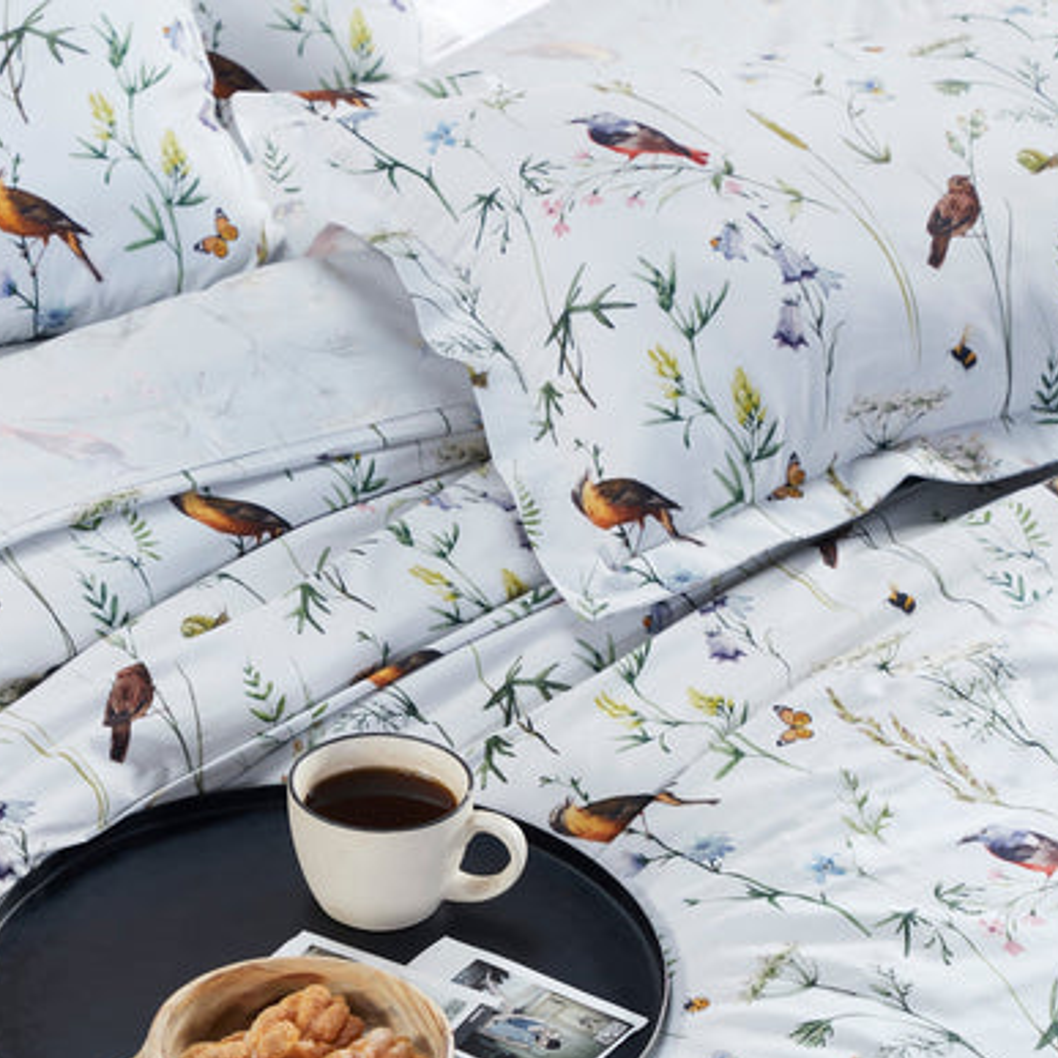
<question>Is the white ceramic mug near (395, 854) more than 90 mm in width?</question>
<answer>yep</answer>
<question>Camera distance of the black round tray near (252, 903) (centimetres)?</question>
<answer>154.2 cm</answer>
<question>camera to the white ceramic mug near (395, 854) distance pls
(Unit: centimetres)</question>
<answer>146.1 cm</answer>
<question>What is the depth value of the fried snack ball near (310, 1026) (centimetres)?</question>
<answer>136.0 cm</answer>
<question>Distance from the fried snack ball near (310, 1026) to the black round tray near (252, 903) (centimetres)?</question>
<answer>19.3 cm</answer>
